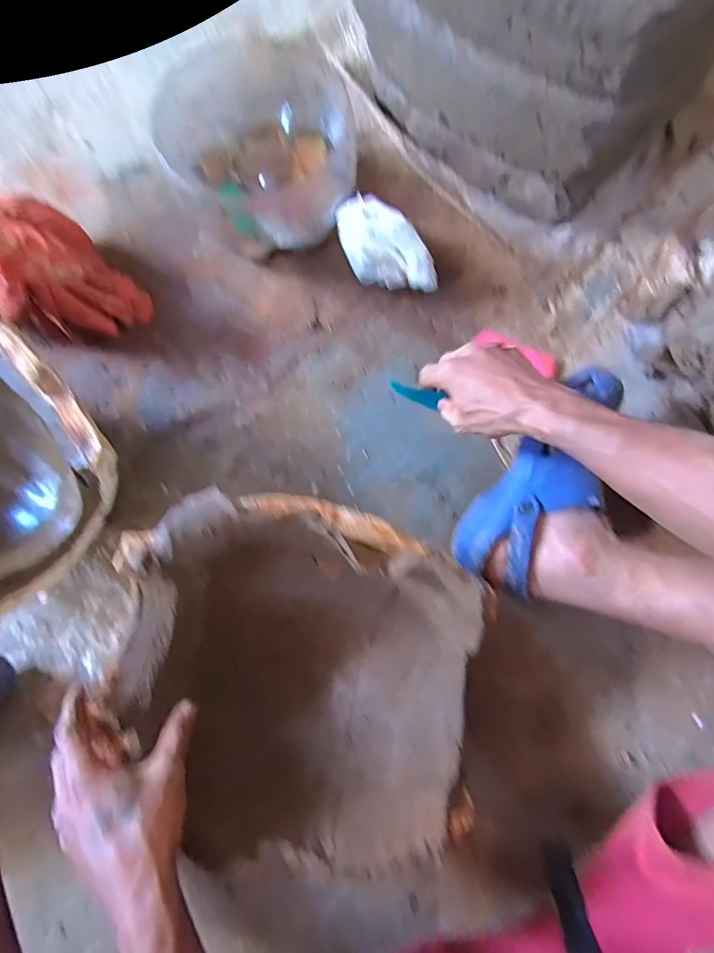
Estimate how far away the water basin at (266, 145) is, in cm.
60.7
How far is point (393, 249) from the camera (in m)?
0.568
